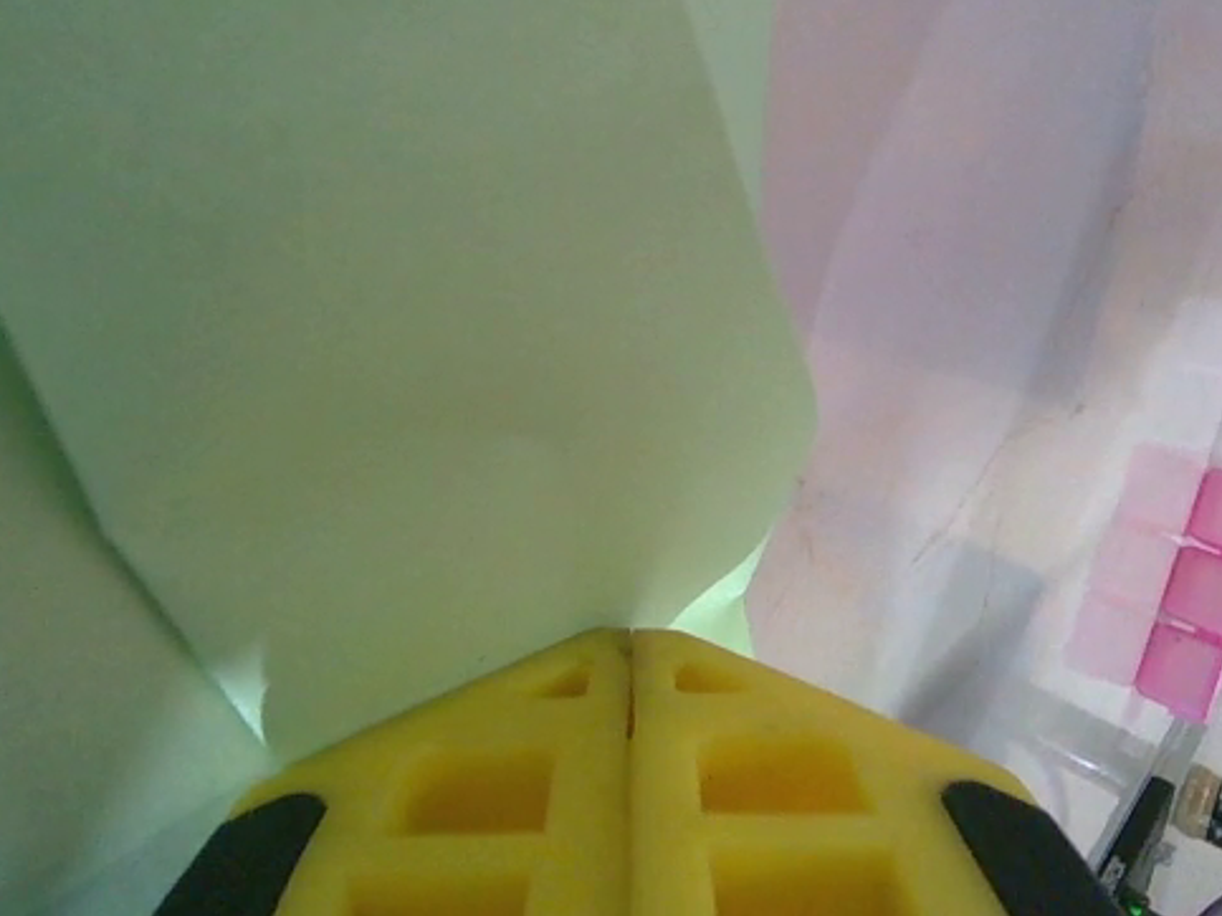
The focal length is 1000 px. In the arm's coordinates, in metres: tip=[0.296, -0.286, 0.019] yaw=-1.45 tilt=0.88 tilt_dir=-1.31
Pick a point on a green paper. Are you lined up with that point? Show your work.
Green paper: at (314, 163)
Spot straight below the gripper: (612, 671)
Gap right in the image ≈ -0.026 m
Gap up in the image ≈ 0.053 m
Image right, in the arm's axes = (cos(yaw), sin(yaw)) = (cos(-1.45), sin(-1.45)) = (0.121, -0.993)
Image up, in the arm's axes = (-sin(yaw), cos(yaw)) = (0.993, 0.121)
Move = gap right · image right + gap up · image up = -0.026 · (0.121, -0.993) + 0.053 · (0.993, 0.121) = (0.049, 0.032) m
Goal = tip + move = (0.296, -0.286) + (0.049, 0.032) = (0.345, -0.254) m
Length of the move = √(0.049² + 0.032²) = 0.059 m
Lined up (within 0.02 m)? 0.059 ≥ 0.02, so no
